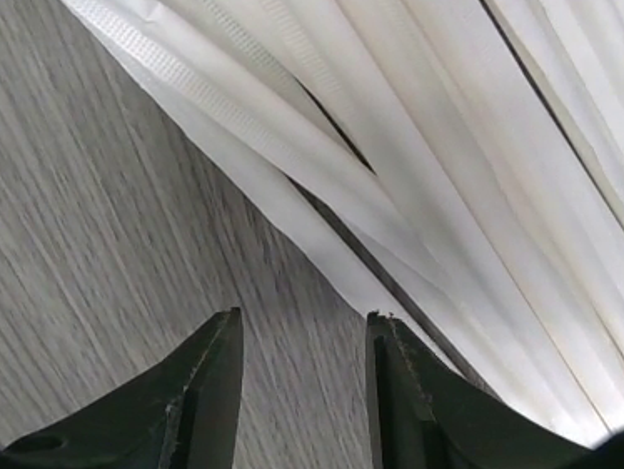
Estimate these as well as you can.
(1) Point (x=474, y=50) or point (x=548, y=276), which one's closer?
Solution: Point (x=474, y=50).
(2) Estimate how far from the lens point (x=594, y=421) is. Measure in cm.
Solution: 19.4cm.
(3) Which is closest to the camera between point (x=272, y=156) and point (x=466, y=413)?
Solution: Point (x=466, y=413).
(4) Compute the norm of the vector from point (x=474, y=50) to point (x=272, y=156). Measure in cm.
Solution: 4.6cm.
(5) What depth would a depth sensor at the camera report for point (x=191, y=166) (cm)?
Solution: 14.5cm.
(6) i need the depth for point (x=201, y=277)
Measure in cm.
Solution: 16.1cm.
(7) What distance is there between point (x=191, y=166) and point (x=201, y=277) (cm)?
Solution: 3.0cm.
